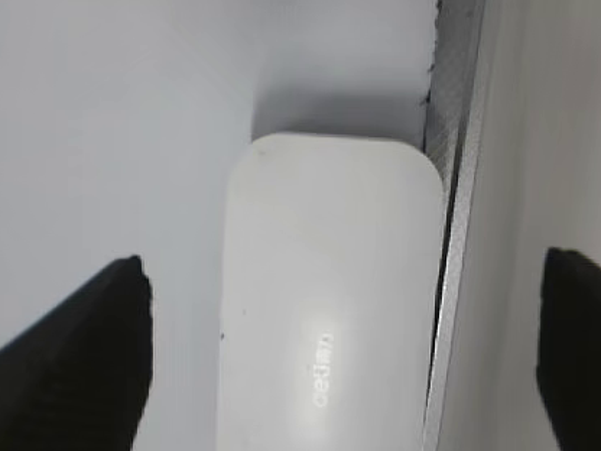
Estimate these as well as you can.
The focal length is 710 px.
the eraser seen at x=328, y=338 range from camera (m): 0.249
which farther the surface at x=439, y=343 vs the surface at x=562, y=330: surface at x=439, y=343
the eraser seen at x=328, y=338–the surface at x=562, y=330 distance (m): 0.145
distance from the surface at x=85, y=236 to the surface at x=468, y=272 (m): 0.134
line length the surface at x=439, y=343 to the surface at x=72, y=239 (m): 0.134
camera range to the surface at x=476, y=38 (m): 0.219
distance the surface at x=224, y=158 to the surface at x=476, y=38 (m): 0.092
